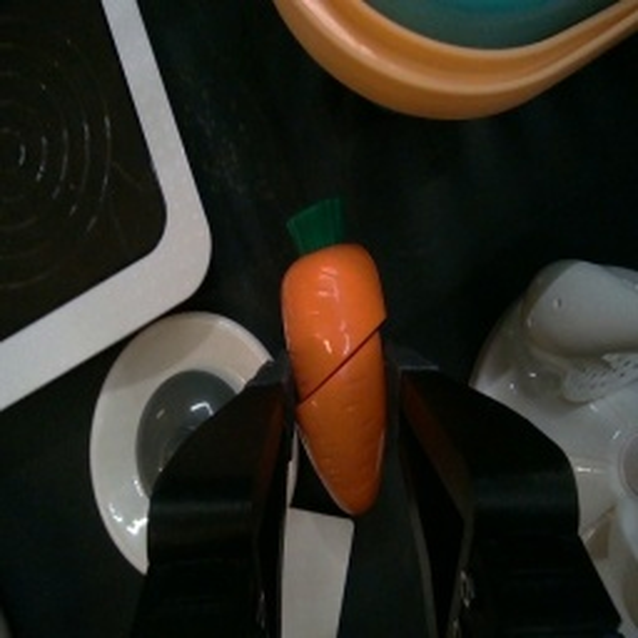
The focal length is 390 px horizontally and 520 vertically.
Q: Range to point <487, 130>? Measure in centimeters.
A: About 20.2 cm.
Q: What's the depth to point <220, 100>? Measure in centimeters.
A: About 19.5 cm.
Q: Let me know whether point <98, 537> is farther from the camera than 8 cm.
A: Yes.
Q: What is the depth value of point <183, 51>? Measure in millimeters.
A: About 196 mm.
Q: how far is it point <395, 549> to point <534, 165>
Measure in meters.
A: About 0.166 m.
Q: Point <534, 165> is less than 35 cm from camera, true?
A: Yes.
